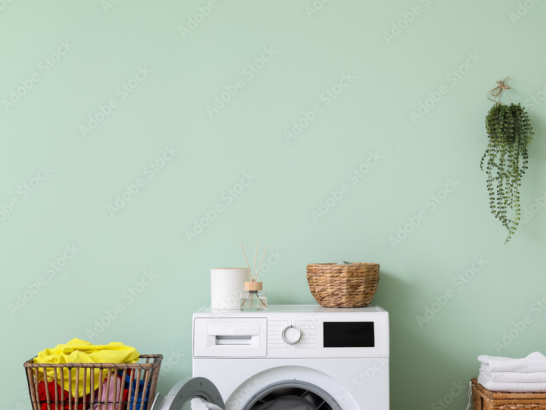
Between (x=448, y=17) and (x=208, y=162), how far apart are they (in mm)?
1330

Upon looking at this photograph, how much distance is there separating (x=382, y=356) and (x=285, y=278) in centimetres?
59

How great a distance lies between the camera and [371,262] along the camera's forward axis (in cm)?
211

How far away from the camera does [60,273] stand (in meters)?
2.20

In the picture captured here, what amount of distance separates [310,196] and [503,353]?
1.12 m

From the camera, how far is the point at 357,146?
2198 mm

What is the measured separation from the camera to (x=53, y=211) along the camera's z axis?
2226 mm

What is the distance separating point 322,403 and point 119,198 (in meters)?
1.28

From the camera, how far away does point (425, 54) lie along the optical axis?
2.22 metres

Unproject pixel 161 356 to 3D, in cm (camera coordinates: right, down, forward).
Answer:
(-46, 63, 194)

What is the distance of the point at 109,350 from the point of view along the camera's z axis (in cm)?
184

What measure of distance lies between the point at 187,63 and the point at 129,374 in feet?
4.63

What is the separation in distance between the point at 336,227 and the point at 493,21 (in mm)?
1227

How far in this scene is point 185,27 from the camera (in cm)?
227

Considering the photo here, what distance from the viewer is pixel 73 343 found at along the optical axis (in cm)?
184

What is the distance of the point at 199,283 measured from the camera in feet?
7.14

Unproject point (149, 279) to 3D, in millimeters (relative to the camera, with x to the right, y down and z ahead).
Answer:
(-572, 348, 2183)

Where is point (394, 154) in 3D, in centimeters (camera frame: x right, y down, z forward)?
(57, -24, 219)
